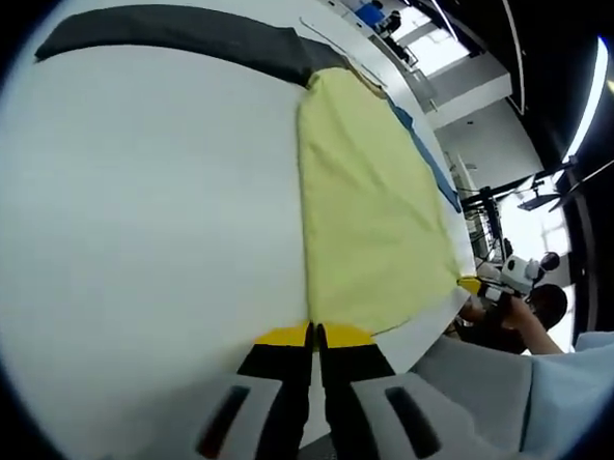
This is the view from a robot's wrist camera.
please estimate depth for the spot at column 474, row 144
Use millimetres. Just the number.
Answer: 3436
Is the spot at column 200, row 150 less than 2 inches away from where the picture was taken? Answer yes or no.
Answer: no
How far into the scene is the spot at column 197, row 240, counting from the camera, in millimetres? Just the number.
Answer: 95
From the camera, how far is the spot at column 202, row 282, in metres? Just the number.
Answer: 0.091
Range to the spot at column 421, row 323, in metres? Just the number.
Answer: 0.215
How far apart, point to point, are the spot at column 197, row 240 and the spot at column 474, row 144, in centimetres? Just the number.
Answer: 529.9
